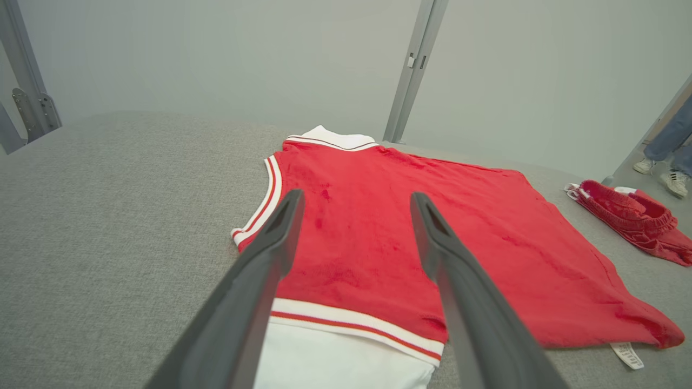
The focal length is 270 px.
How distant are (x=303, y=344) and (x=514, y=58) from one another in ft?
2.90

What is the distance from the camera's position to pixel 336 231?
0.852 ft

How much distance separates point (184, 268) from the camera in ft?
0.67

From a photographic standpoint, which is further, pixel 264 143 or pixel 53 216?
pixel 264 143

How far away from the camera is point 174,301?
18.5cm

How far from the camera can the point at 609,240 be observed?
0.36 meters

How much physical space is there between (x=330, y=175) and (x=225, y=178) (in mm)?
124

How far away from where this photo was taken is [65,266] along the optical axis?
18.6cm

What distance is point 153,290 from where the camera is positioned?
0.614 ft

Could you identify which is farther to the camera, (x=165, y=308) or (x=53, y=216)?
(x=53, y=216)

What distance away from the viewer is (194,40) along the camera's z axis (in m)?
0.62

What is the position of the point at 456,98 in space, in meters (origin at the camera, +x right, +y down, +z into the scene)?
(0.328, -0.262, 0.779)

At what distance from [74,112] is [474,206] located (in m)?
1.00

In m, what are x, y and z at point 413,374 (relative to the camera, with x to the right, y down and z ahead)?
(0.046, 0.128, 0.175)

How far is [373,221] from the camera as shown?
28.4cm

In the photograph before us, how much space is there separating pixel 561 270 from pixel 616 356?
0.278ft

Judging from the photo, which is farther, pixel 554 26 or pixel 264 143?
pixel 554 26
